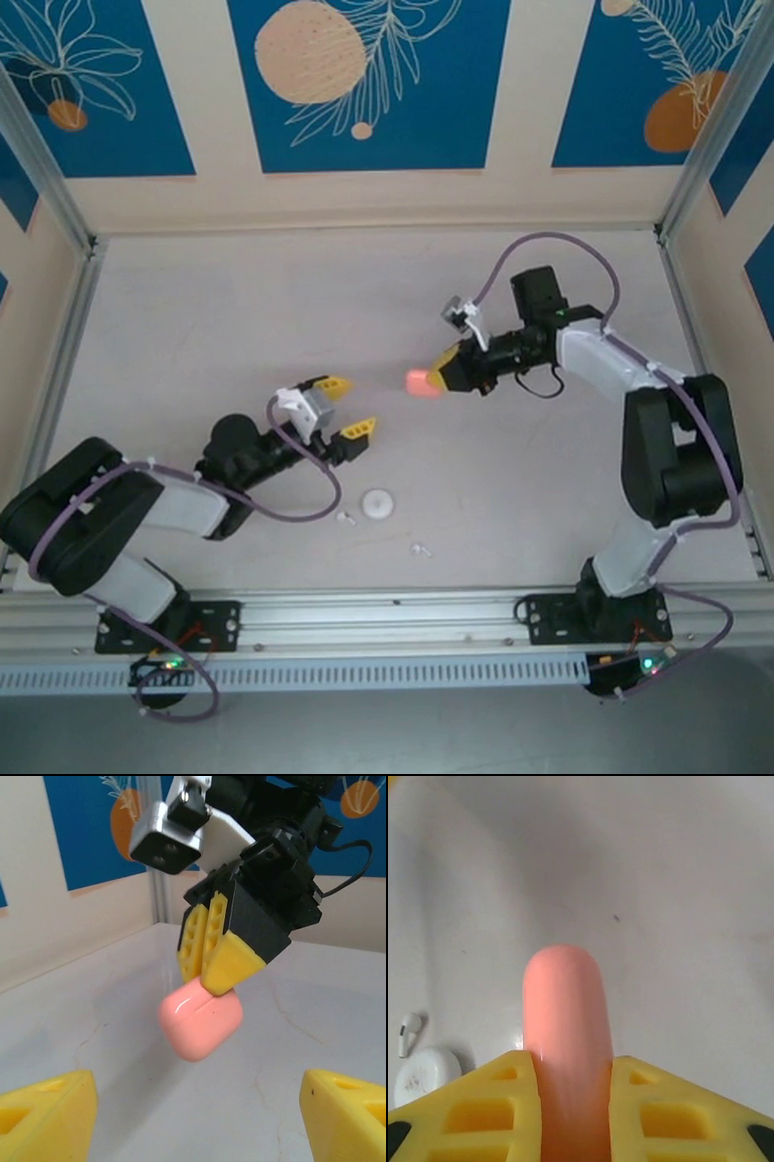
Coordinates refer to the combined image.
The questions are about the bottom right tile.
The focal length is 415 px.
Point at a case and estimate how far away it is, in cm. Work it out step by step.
Location: (566, 1020)
Opposite edges: (535, 1064), (612, 1062)
Apparent span = sqrt((612 - 535)**2 + (1064 - 1062)**2) = 77 px
True span ~ 1.6 cm
Distance = focal length * true span / apparent span = 415 * 1.6 / 77 = 8.6 cm
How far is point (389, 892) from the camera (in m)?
0.420
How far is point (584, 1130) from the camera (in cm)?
7.8
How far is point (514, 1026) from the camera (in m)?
0.273
